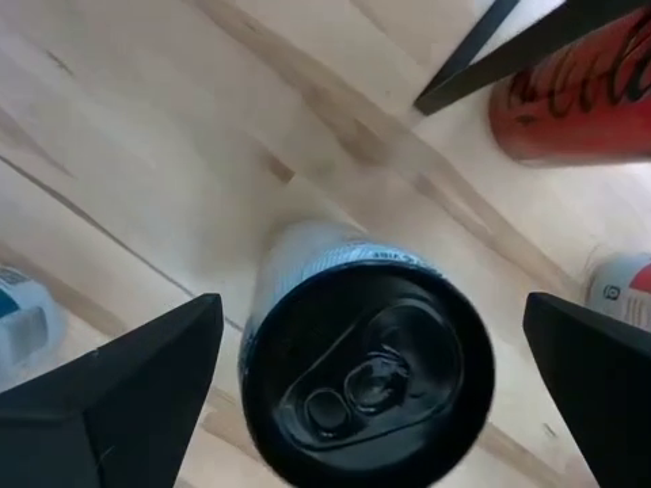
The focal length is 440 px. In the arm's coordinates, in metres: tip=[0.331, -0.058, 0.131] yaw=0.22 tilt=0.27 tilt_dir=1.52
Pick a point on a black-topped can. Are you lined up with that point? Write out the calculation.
Black-topped can: pixel (366, 366)
Spot straight below the gripper: (384, 316)
Offset right in the image ≈ -0.007 m
Offset up in the image ≈ -0.007 m
Image right, in the arm's axes = (cos(yaw), sin(yaw)) = (cos(0.22), sin(0.22)) = (0.976, 0.218)
Image up, in the arm's axes = (-sin(yaw), cos(yaw)) = (-0.218, 0.976)
Move = offset right · image right + offset up · image up = -0.007 · (0.976, 0.218) + (-0.007) · (-0.218, 0.976) = (-0.005, -0.008) m
New position = tip + move = (0.331, -0.058) + (-0.005, -0.008) = (0.326, -0.066) m
Distance to move = √((-0.005)² + (-0.008)²) = 0.009 m
Lined up (within 0.02 m)? 0.009 < 0.02, so yes
